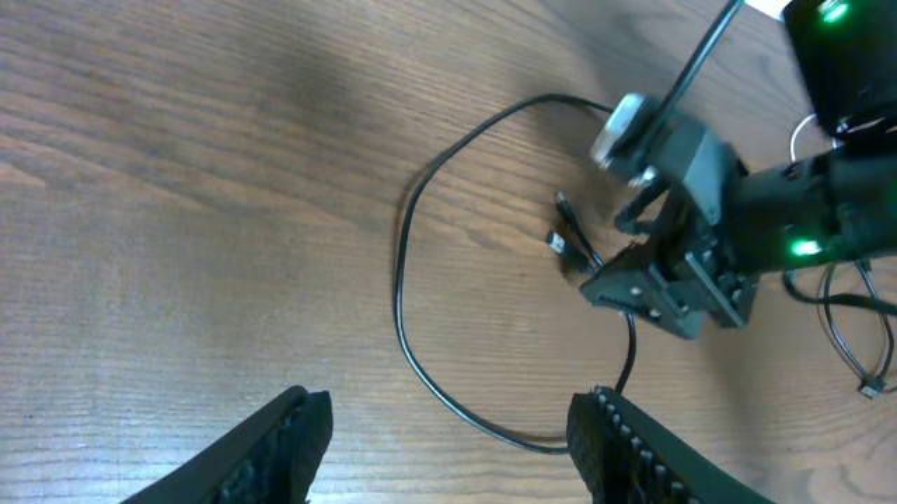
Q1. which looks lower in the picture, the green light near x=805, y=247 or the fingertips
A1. the fingertips

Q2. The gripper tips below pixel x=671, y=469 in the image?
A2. no

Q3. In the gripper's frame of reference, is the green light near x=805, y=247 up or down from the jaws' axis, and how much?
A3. down 0.9 inches

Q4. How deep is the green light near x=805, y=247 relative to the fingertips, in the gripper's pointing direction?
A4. 5.2 inches

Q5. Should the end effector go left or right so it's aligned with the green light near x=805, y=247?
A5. right

